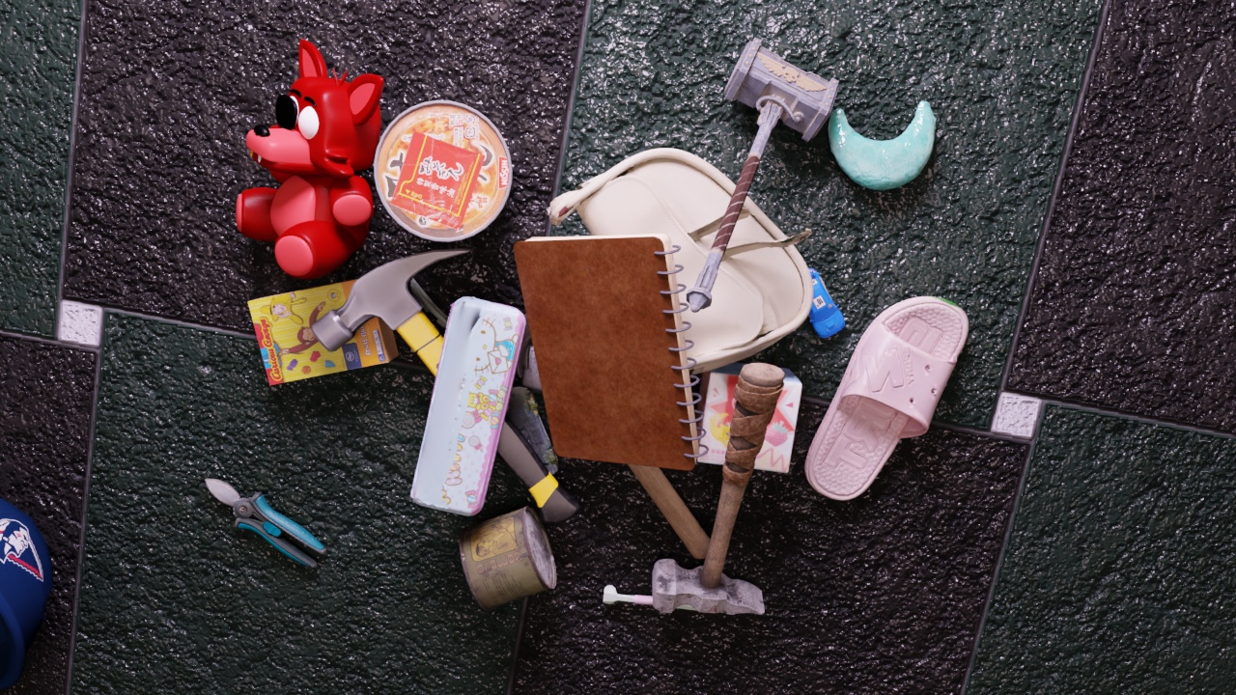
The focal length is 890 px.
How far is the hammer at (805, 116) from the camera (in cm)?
77.9
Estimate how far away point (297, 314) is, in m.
0.898
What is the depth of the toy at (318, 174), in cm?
84.2
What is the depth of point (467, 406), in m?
0.850
